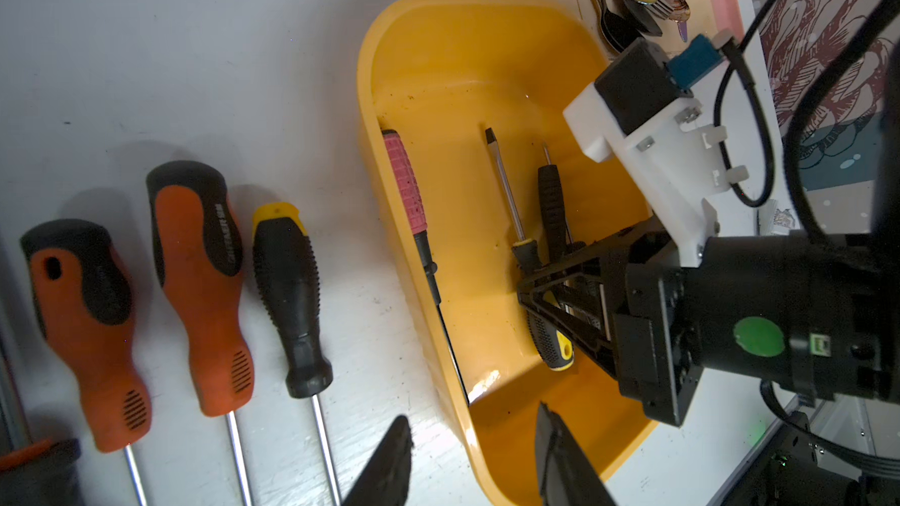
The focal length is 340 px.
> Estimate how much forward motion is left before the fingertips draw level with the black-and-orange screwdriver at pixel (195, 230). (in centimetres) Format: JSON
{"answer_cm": 5.9}
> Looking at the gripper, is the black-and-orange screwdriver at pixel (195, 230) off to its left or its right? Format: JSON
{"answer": "left"}
